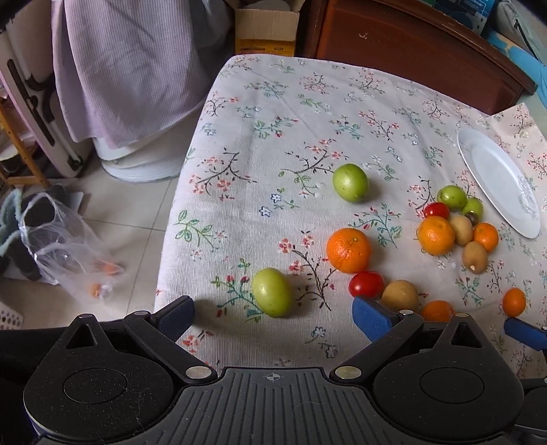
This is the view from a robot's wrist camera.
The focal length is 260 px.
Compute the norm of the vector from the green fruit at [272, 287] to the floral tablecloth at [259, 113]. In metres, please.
0.197 meters
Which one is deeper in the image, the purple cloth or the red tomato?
the purple cloth
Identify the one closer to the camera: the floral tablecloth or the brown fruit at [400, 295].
the brown fruit
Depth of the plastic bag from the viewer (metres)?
0.312 meters
